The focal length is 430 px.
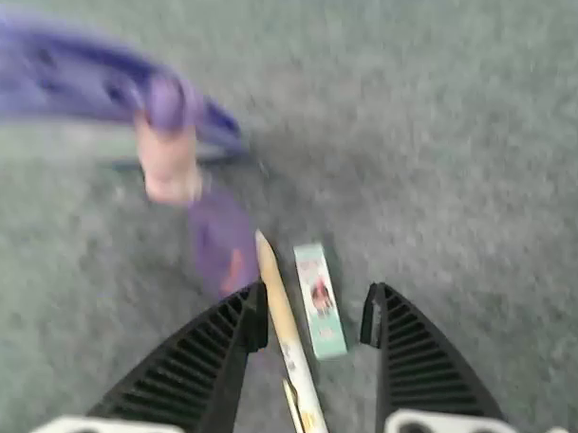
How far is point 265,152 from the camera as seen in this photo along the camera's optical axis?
0.934ft

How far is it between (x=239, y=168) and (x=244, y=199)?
24 millimetres

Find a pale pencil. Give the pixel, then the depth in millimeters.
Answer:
(280, 339), 228 millimeters

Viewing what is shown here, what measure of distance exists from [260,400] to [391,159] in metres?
0.161

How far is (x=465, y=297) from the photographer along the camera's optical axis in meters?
0.229

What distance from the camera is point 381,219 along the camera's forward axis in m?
0.254

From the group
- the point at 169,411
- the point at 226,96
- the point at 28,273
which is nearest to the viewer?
the point at 169,411

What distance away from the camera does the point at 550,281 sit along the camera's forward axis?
22.7cm

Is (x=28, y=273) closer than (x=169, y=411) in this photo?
No

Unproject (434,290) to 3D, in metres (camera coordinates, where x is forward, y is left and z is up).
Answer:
(0.233, -0.080, -0.041)

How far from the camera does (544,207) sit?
0.800 ft

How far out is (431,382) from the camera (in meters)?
0.085

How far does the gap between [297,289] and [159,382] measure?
6.18 inches

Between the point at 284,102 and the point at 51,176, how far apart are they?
0.167m

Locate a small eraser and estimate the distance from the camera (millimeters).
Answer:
(318, 301), 224 millimeters

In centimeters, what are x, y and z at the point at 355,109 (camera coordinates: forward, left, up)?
(28.9, -4.5, 7.3)

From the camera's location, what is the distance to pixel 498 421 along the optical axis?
0.072m

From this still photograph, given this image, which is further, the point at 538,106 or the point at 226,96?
the point at 226,96

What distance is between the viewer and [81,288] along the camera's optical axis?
0.857 feet
